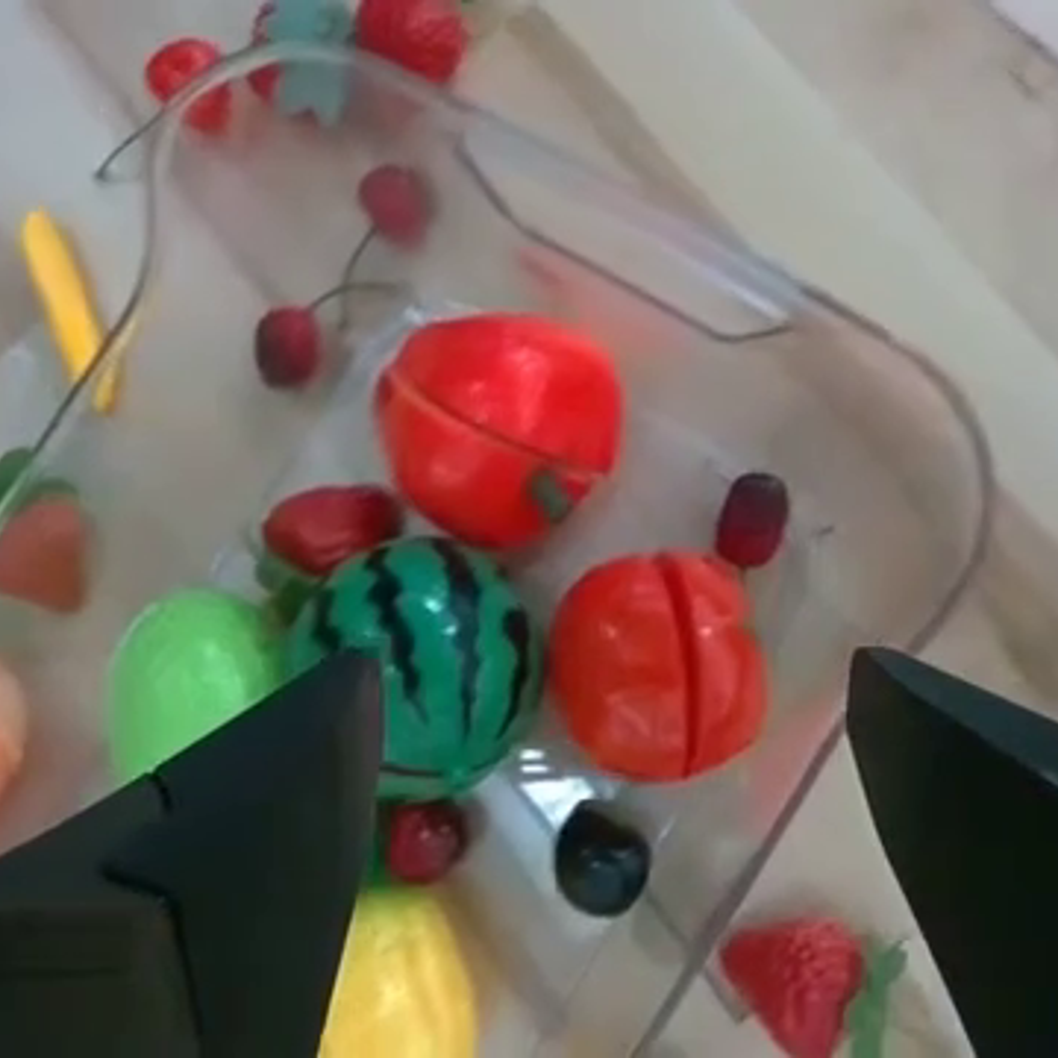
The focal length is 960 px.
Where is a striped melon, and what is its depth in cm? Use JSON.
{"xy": [424, 653], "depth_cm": 20.8}
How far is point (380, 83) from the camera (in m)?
0.286
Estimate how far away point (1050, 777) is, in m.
0.073
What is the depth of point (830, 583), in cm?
25.8
